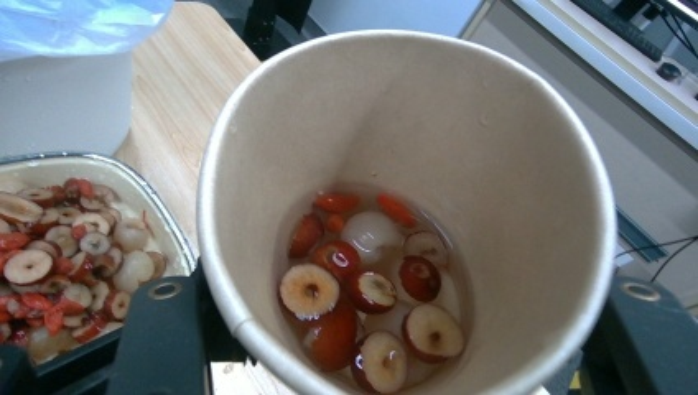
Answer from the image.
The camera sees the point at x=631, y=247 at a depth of 1.189 meters.
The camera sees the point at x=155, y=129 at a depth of 0.407 meters.
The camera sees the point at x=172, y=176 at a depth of 0.380 meters.
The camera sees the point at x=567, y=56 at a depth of 1.135 meters.
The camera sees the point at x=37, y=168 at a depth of 0.205 meters.
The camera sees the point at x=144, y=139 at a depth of 0.393 meters.
